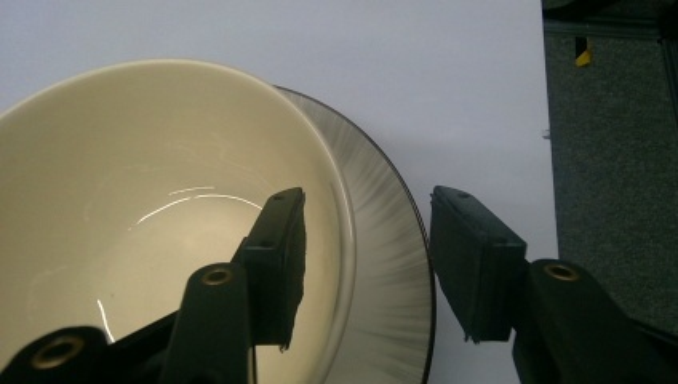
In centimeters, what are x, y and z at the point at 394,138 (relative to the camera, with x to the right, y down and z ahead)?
(2.8, -2.7, 17.8)

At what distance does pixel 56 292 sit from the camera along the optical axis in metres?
0.139

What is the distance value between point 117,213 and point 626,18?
1.419 metres

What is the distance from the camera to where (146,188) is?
0.154 metres

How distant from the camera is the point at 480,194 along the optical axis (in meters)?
0.165

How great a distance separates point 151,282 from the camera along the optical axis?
152mm

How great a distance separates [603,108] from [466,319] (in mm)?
1118

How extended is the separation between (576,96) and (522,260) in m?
1.103

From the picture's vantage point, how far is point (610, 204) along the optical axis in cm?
82.7

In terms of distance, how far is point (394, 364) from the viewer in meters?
0.119

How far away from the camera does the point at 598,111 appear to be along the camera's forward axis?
0.924 metres

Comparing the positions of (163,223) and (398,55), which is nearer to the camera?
(163,223)

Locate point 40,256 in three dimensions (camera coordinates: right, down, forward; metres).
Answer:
(-0.115, 0.025, 0.134)

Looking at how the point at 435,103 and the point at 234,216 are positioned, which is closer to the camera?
the point at 234,216

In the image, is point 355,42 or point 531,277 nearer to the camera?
point 531,277

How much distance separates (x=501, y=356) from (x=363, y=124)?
122 millimetres

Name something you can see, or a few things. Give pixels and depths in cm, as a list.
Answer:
- plate (392, 271): 13.2 cm
- bowl (160, 216): 16.1 cm

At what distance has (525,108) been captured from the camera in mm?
180
